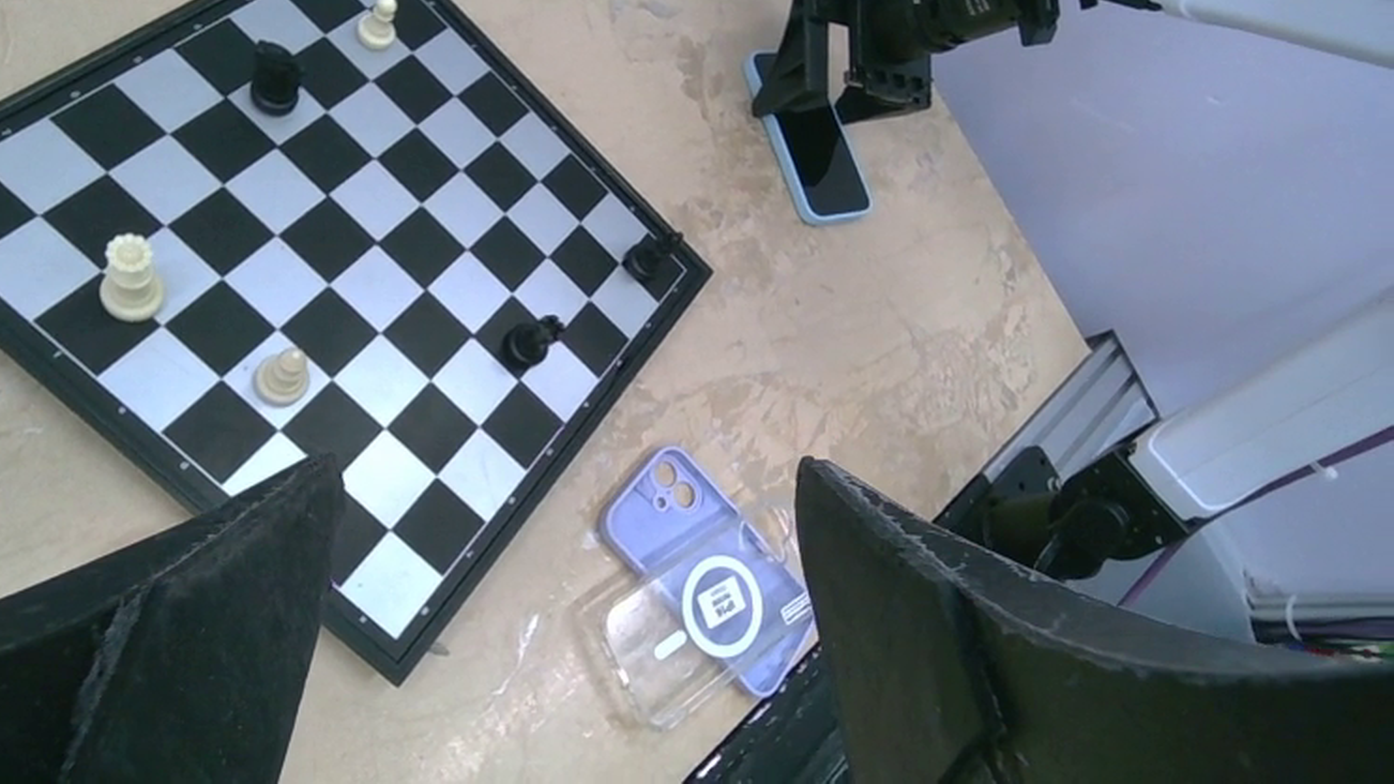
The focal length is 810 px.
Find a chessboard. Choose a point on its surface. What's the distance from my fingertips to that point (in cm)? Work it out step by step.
Where the fingertips would meet: pixel (567, 473), depth: about 14.8 cm
Chessboard: pixel (374, 222), depth: about 43.3 cm
Ahead = object depth - fingertip depth = 43.3 - 14.8 = 28.5 cm
Right of the fingertips: about -11.9 cm
Down from the fingertips: about -8.8 cm
Total distance = sqrt(ahead^2 + right^2 + down^2) = sqrt(28.5^2 + (-11.9)^2 + (-8.8)^2) = 32.1 cm
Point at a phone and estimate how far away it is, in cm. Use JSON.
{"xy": [817, 160], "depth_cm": 64.6}
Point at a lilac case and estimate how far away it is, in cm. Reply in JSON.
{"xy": [650, 526], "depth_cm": 48.0}
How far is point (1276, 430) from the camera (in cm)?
44.5
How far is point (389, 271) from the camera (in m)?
0.428
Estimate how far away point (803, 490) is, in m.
0.140
